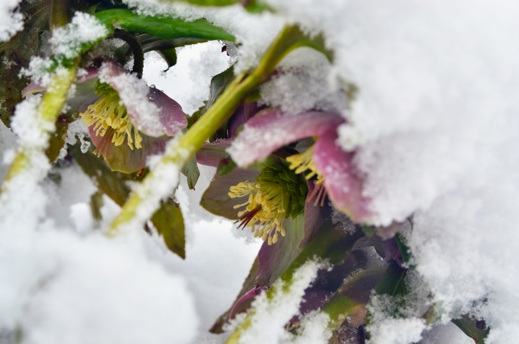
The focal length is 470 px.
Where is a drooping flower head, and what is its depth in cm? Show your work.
Pixel: (125, 116)
Edge pixels: (33, 80), (165, 143)
Apparent size = √((165 - 33)² + (143 - 80)²) = 146 px
Real size ≈ 5.6 cm
Depth = focal length · real size / apparent size = 470 · 5.6 / 146 = 18.0 cm
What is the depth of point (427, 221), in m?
0.124
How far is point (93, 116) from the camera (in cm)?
18.2
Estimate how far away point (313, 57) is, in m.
0.107
